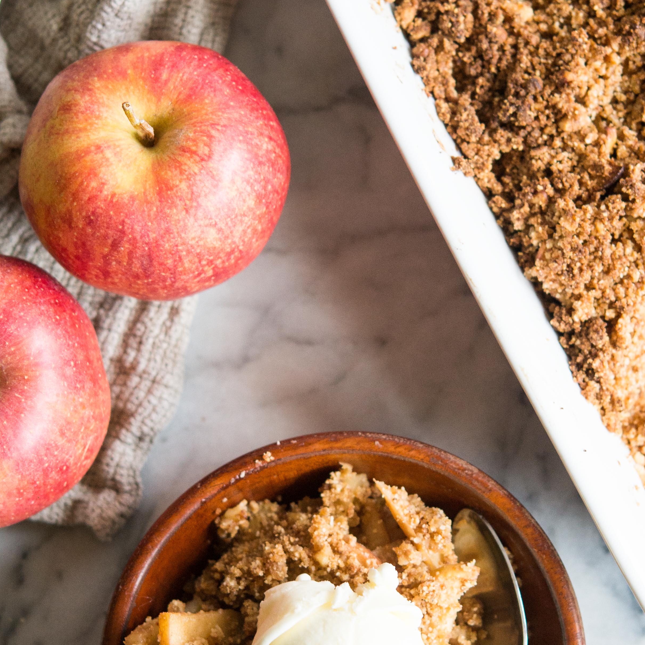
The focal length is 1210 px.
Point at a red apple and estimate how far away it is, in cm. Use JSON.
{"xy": [152, 170], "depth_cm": 35.1}
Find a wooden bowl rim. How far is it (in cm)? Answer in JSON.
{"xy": [287, 461], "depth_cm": 36.9}
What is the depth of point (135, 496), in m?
0.408
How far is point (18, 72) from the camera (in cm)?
41.6
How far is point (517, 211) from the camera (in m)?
0.364
